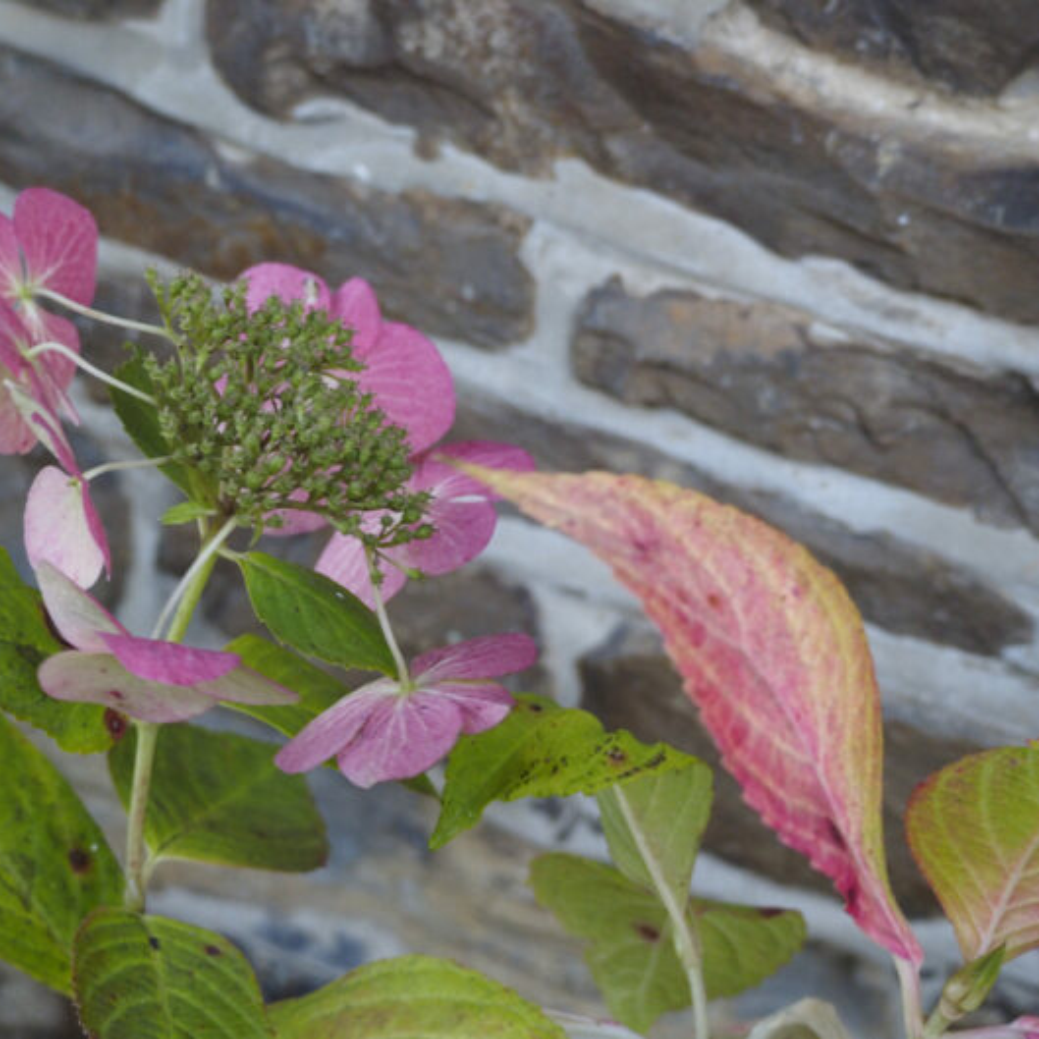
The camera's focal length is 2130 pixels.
Seen from the camera, the red autumn leaf seen at [751, 664] lies at a depth of 39.8 centimeters.
A straight line from the hydrangea flower seen at [0, 299] to the red autumn leaf seen at [751, 664] would be 15.3 centimeters long.
The direct distance between the green flower bud cluster seen at [277, 415] and pixel [590, 876] works out to 16.9 centimeters.
Relative to the camera, the green flower bud cluster sits at a depth of 36.1 centimeters.
In the comparison between pixel [725, 226] and pixel [957, 871], the closer to the camera is pixel [957, 871].
The camera is separated from the hydrangea flower seen at [0, 299] by 37.6 centimeters.
From where the picture was taken, pixel [782, 323] is about 59.7 centimeters away.
The camera is separated from pixel [590, 876] by 48.1 centimeters.
